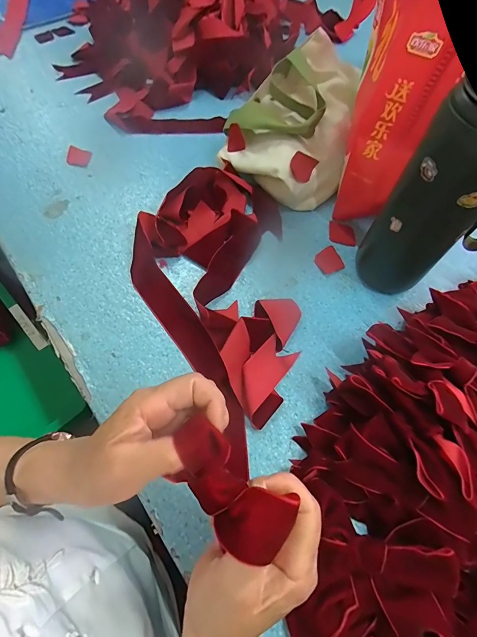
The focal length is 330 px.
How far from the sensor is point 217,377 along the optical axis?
33.2 cm

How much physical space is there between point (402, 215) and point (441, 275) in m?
0.142

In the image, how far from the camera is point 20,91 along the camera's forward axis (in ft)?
1.827

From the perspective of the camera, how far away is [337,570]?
262 mm

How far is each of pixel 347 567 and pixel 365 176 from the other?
392 mm

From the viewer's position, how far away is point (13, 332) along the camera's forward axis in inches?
23.64

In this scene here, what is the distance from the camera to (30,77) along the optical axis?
583mm

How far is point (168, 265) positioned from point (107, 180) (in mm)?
178

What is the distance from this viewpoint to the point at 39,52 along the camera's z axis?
0.627 metres

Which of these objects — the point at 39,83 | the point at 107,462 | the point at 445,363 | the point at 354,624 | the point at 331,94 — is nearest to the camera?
the point at 107,462

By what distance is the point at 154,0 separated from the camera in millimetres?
594

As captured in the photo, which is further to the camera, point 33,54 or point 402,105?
point 33,54

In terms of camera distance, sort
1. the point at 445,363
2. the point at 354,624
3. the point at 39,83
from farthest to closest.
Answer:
the point at 39,83 > the point at 445,363 > the point at 354,624

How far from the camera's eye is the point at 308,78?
0.473 m

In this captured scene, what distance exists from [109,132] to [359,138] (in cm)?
38.6

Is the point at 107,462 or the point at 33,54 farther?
the point at 33,54

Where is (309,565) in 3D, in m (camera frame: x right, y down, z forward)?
(0.042, 0.149, 0.199)

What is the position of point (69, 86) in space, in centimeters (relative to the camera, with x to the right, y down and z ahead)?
(-29.4, -40.3, 57.7)

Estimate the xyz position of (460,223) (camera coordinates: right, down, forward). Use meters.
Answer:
(0.203, -0.087, 0.303)

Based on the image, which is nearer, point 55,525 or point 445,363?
point 55,525

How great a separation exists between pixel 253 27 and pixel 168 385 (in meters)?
0.688

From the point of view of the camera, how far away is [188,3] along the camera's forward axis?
22.62 inches

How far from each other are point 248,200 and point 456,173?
0.256m
